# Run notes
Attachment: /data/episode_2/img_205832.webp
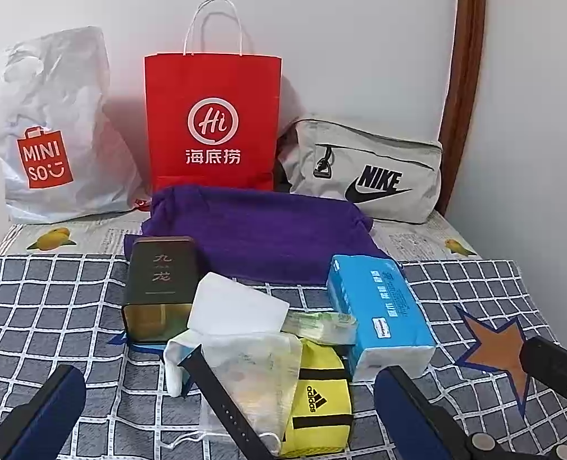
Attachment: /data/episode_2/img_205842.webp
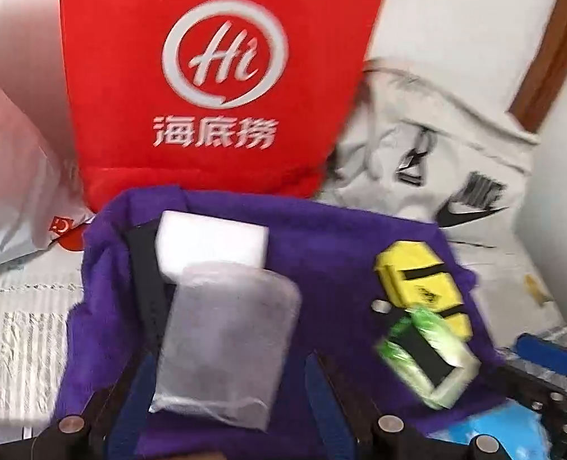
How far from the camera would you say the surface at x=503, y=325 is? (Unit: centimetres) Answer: Roughly 34.5cm.
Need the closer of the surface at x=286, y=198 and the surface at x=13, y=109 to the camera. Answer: The surface at x=13, y=109 is closer to the camera.
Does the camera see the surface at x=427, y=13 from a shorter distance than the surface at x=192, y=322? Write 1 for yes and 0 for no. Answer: 0
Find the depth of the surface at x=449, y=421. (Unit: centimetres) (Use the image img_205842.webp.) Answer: Looks like 20.5cm.
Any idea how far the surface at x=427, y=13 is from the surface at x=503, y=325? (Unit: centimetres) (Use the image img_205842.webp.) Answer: Close to 40.1cm.
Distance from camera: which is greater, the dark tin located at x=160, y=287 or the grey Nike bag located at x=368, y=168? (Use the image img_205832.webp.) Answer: The more distant is the grey Nike bag.
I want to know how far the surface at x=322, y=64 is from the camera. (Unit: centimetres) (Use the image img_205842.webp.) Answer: I'd estimate 24.2cm.
